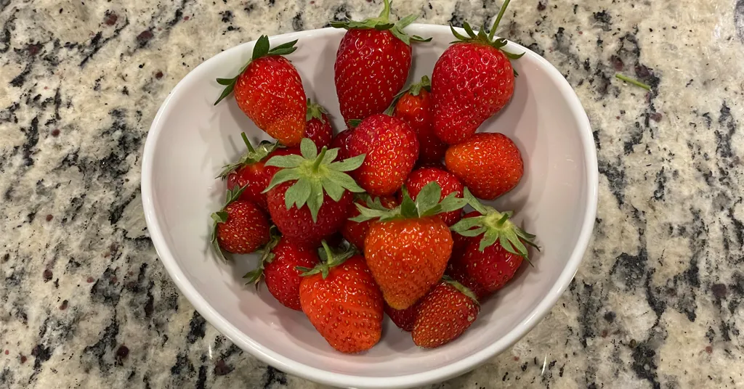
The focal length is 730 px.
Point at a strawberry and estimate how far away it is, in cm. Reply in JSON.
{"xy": [408, 244], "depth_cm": 23.5}
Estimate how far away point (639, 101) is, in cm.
33.1
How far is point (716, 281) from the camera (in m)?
0.300
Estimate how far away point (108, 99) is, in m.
0.340
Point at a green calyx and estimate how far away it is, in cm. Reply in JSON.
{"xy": [411, 207], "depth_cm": 23.4}
